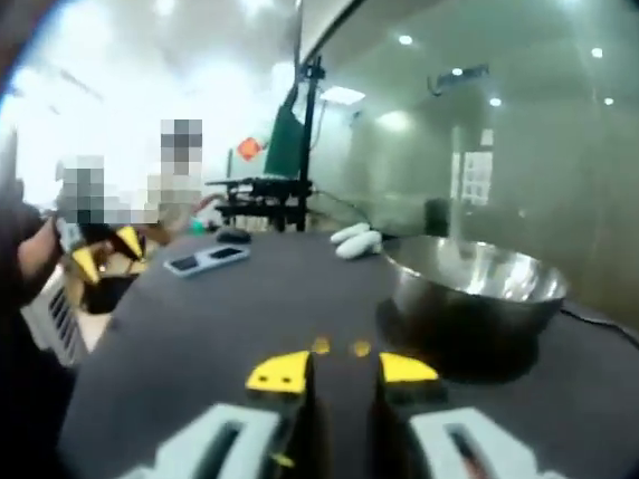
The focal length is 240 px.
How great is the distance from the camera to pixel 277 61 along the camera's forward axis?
2.35m

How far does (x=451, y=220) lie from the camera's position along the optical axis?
59.9 cm

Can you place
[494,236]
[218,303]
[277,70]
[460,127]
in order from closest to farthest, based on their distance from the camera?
[218,303], [494,236], [460,127], [277,70]

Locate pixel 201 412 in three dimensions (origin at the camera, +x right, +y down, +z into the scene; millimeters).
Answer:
(-85, 116, 114)

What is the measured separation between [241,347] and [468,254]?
0.950 ft

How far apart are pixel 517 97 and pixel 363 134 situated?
0.76 m

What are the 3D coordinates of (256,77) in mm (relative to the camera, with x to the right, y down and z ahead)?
(-868, -2074, 2430)

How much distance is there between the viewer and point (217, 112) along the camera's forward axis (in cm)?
254.5

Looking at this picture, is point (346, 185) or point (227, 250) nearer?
point (227, 250)

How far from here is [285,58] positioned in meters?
2.33

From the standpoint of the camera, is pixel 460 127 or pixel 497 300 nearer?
pixel 497 300

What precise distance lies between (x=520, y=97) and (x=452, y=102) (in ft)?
0.74

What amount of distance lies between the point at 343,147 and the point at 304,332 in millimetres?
1174

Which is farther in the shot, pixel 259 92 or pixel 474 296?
pixel 259 92

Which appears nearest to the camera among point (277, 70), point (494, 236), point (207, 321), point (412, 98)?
point (207, 321)

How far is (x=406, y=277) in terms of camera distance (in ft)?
0.54

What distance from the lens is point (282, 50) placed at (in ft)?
7.50

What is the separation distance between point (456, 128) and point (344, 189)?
74.6 cm

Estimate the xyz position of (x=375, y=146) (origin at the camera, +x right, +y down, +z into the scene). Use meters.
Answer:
(0.234, -0.400, 0.934)

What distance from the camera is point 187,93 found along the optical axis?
245.3 centimetres

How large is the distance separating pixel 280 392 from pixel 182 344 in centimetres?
17.2

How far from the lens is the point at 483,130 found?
446mm

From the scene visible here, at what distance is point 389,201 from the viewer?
0.88 m
